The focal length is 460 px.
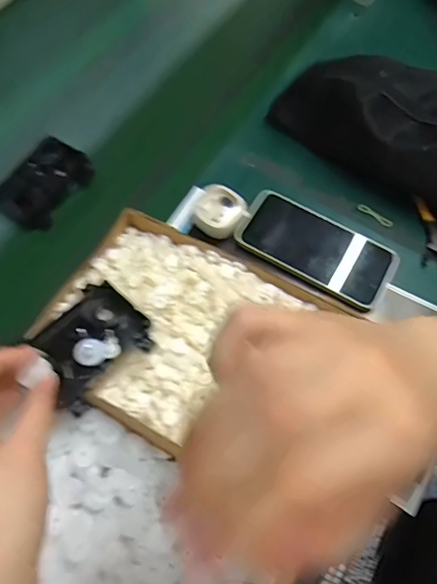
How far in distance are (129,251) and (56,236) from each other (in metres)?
0.373

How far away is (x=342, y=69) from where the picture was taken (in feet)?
1.659

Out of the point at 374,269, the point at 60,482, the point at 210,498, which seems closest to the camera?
the point at 210,498

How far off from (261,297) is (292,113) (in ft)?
0.813

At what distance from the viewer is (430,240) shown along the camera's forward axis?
0.495m

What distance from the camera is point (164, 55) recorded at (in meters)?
1.064

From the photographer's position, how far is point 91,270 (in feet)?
1.366

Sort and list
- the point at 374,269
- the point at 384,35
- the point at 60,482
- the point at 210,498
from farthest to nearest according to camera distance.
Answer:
the point at 384,35 > the point at 374,269 > the point at 60,482 > the point at 210,498

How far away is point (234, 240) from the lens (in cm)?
48.3

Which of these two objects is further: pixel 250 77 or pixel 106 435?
pixel 250 77

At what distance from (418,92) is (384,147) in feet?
0.221

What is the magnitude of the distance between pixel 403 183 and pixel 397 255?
76 mm

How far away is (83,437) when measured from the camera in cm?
37.7

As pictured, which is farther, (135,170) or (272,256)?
(135,170)

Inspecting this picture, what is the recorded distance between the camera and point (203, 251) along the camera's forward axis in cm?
43.6

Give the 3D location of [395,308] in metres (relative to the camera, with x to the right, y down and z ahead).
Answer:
(0.179, 0.017, 0.468)

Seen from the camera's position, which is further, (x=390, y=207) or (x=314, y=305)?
(x=390, y=207)

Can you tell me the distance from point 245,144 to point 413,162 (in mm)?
214

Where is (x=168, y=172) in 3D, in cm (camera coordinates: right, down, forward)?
(-7.3, -17.3, 67.2)

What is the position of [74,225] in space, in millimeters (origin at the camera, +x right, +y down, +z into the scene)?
(-233, -108, 748)

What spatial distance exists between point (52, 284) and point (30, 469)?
0.564 metres

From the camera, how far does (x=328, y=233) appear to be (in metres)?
0.492

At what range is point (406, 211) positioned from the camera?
508 millimetres
